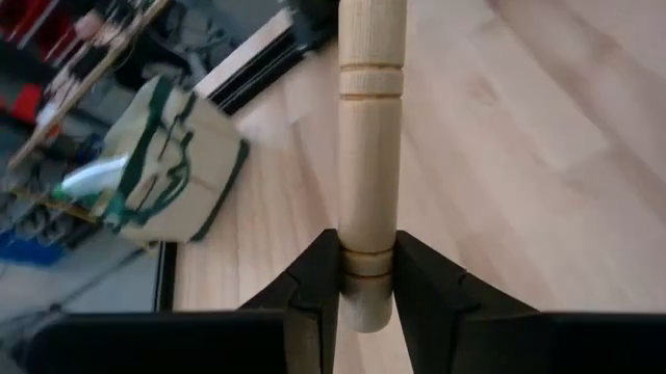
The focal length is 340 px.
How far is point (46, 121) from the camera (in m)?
1.941
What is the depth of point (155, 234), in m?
0.444
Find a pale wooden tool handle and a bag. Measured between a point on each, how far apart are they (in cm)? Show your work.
Pale wooden tool handle: pixel (373, 19), depth ≈ 8.2 cm
Bag: pixel (181, 141), depth ≈ 42.0 cm
Gap in the image plane ≈ 20.3 cm
Depth gap = 42.0 - 8.2 = 33.8 cm
Straight-line distance = sqrt(gap in the image plane^2 + depth gap^2) = sqrt(20.3^2 + 33.8^2) = 39.4 cm
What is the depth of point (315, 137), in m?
0.440
